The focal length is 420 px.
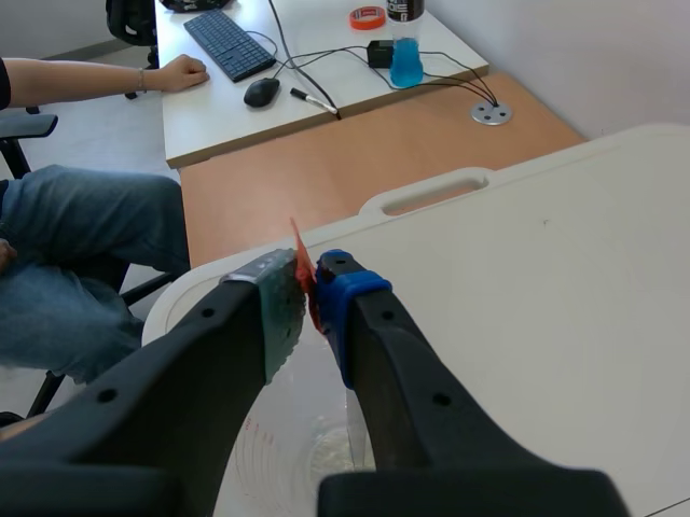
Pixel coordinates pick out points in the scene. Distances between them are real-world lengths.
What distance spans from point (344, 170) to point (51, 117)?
34.56 inches

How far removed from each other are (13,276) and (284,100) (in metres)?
0.668

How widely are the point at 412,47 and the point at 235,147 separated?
40.3 cm

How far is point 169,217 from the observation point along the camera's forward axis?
1.113 metres

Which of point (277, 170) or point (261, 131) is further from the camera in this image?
point (261, 131)

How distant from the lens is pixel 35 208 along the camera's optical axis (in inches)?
38.01

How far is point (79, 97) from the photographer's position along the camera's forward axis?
3.000 ft

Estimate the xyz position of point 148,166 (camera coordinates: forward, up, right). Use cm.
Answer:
(200.9, 43.0, -97.4)

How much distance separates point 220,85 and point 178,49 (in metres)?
0.267

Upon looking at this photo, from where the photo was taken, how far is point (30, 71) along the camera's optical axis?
0.843 meters

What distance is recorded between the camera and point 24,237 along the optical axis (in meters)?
0.951

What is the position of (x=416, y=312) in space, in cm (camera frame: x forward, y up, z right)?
(31.7, -4.3, 4.9)

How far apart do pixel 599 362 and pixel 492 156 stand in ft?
1.675

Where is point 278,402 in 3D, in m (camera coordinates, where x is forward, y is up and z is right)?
(0.286, -0.100, -0.049)

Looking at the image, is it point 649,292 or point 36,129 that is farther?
point 36,129

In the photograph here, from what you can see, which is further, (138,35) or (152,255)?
(138,35)

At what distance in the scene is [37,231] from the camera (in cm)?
96.4

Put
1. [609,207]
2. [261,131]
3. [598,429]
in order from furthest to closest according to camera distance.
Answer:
[261,131], [609,207], [598,429]

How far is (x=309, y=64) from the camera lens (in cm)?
96.9

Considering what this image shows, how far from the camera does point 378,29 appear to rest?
1.029 m

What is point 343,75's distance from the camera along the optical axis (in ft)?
3.021

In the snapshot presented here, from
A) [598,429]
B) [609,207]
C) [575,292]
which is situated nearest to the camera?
[598,429]

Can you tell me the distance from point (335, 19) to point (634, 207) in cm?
98.3
